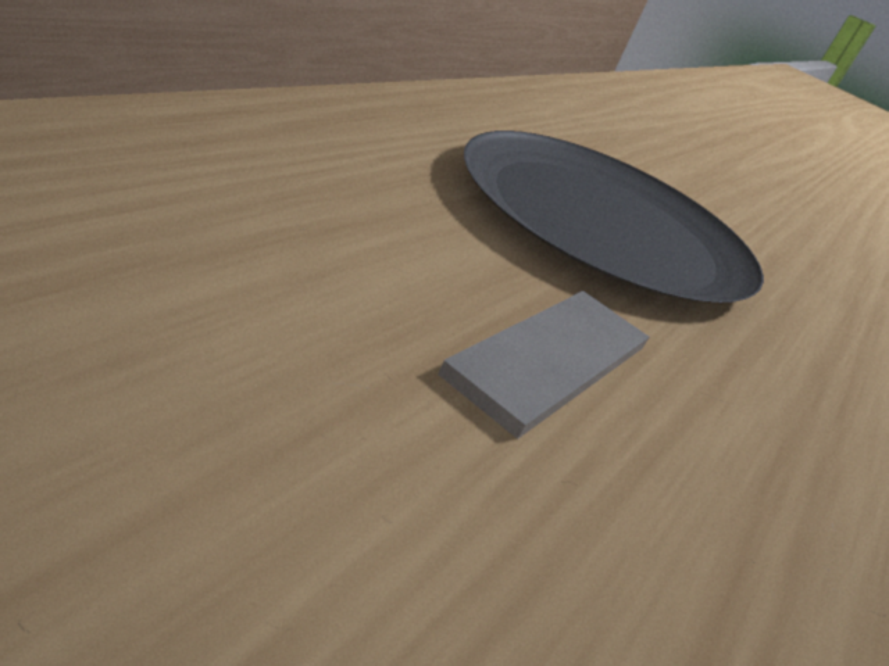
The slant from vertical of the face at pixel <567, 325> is 90 deg.
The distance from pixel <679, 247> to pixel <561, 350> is 16 centimetres.
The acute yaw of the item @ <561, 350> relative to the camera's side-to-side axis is 51 deg.
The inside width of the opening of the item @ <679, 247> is 16 centimetres.
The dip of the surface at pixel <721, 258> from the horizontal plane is 17 deg.
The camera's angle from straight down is 58 deg.
